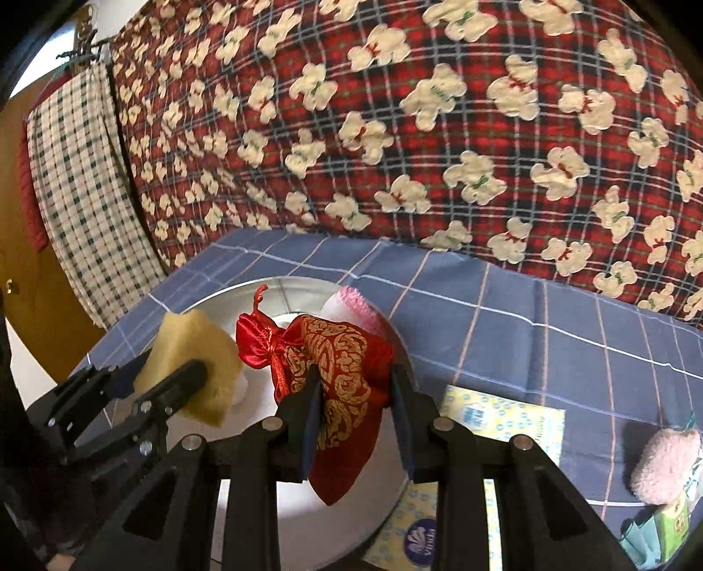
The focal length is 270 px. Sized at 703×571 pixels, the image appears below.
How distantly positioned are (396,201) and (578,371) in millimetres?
307

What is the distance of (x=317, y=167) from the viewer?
357 millimetres

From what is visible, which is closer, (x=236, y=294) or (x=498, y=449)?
(x=498, y=449)

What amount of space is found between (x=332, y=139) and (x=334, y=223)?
149mm

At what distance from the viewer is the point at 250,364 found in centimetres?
15.2

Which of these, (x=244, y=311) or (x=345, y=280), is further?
(x=345, y=280)

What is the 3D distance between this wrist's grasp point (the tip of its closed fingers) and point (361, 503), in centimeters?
9.2

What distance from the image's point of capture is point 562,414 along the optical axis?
0.419ft

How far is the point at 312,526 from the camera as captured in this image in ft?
0.434

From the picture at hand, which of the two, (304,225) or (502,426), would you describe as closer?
(502,426)

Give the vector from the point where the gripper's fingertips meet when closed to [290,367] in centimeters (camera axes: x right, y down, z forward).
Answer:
(-3.4, -0.3, 0.4)

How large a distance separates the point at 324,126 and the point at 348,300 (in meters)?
0.252

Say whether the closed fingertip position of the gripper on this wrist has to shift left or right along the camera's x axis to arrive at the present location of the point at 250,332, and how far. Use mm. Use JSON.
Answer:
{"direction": "left", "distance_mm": 61}

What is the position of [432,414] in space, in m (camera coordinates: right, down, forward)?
(0.027, 0.038, 0.084)

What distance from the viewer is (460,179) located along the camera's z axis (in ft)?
0.931

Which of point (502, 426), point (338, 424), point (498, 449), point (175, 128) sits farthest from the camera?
point (175, 128)

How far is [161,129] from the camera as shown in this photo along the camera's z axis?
0.478 meters

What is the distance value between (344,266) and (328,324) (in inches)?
10.12

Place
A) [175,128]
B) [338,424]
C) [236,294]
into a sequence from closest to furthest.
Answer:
1. [338,424]
2. [236,294]
3. [175,128]

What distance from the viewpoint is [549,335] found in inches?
9.40

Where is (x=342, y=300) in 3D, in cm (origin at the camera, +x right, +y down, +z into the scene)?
(-0.9, -0.1, 20.9)

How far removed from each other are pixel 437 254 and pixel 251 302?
0.257 metres

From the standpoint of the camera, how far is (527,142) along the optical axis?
21.2 cm

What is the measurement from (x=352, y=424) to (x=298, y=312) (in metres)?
0.208

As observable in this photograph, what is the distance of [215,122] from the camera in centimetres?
36.2

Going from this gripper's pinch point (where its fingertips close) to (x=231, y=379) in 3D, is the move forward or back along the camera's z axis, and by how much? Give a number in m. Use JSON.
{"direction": "forward", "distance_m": 0.031}

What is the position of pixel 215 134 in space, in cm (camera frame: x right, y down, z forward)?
(-25.9, -31.2, 38.1)
